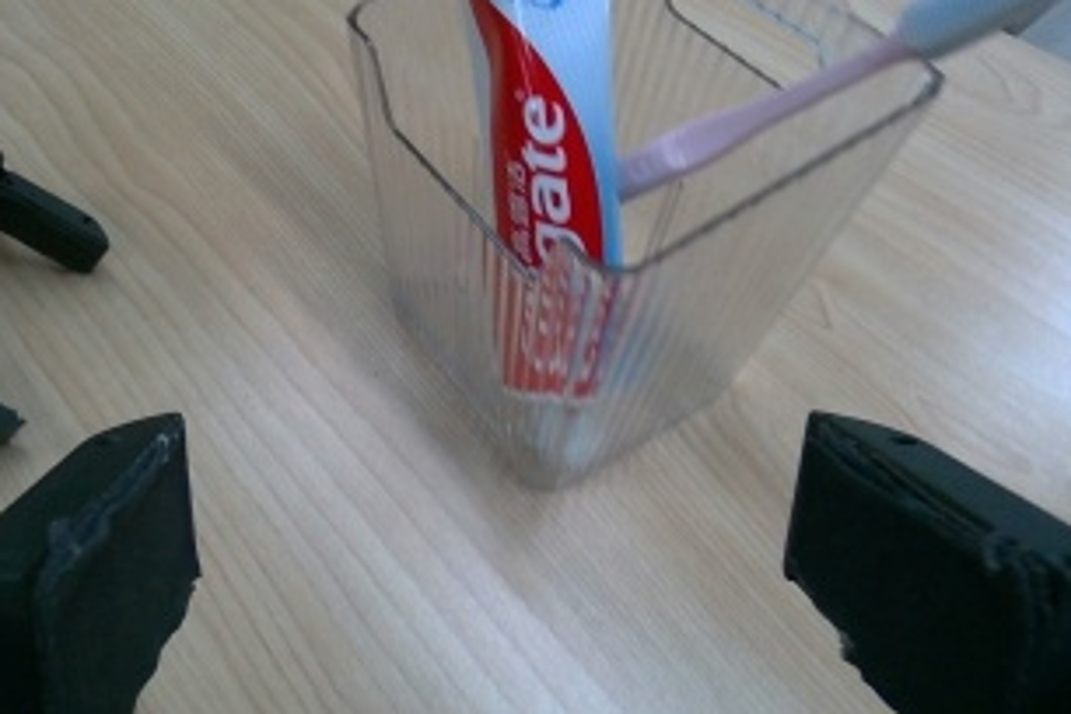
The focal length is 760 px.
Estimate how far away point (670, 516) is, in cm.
23.2
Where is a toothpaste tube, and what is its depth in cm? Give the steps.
Position in the image: (544, 47)
Edge pixels: (495, 195), (618, 190)
Size in the image = sqrt((618 - 495)^2 + (195 - 190)^2) = 123 px
Physical size ≈ 3.1 cm
Distance from the camera = focal length * physical size / size in the image = 760 * 3.1 / 123 = 19.2 cm
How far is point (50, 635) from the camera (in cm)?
6.3
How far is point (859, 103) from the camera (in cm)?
17.1
